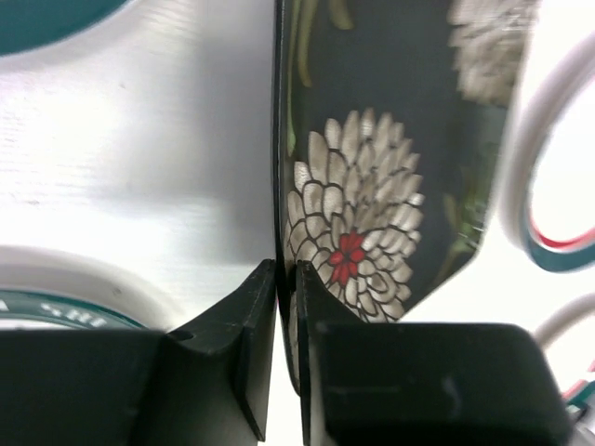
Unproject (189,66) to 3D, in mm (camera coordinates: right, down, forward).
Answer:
(-48, -70, 157)

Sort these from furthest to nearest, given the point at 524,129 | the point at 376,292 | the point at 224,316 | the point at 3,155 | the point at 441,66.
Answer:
the point at 524,129 > the point at 376,292 > the point at 441,66 > the point at 3,155 > the point at 224,316

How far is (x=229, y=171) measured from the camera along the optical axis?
184mm

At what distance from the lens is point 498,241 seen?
0.292 metres

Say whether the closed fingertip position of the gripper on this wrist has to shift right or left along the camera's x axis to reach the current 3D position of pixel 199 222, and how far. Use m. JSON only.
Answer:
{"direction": "left", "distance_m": 0.047}

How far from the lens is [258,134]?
0.595ft

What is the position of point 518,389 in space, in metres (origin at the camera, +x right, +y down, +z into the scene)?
(0.019, 0.014, 0.031)

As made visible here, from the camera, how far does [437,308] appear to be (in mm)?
302

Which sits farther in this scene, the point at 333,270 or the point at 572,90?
the point at 572,90

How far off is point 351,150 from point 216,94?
6.7cm

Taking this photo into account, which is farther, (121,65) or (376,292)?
(376,292)

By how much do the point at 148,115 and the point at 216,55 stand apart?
1.57 inches

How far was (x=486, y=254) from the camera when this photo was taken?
0.294m

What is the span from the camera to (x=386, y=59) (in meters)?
0.155

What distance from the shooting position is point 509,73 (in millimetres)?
204

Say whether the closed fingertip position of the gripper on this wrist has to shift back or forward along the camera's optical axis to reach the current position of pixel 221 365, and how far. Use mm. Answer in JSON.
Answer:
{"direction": "back", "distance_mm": 100}

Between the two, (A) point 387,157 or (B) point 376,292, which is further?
(B) point 376,292

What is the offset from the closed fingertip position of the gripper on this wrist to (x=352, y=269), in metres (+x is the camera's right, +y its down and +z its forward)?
(0.034, 0.006, 0.044)

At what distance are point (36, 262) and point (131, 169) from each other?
63 millimetres

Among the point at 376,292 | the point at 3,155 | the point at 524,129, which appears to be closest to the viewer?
the point at 3,155

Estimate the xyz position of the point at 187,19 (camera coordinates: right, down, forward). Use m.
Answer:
(-0.047, -0.086, 0.149)

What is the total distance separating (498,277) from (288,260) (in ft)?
0.820

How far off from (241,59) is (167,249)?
0.101 metres

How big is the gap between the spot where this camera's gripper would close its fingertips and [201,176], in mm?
68

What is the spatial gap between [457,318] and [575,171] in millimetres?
153

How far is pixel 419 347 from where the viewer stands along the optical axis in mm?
33

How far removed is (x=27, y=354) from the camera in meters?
0.033
